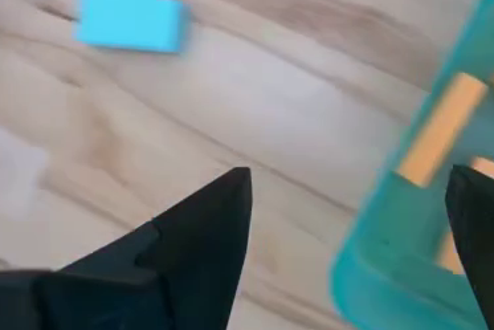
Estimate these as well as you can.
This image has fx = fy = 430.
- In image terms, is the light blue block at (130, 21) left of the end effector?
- yes
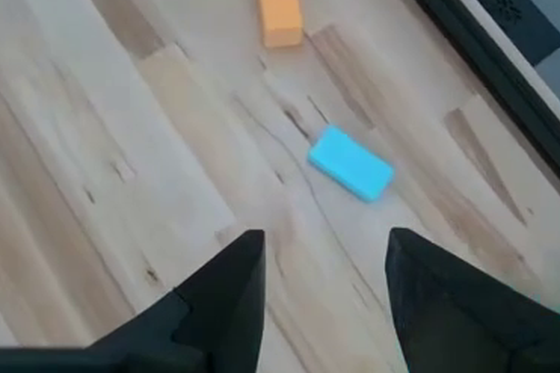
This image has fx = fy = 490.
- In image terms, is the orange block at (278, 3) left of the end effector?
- yes
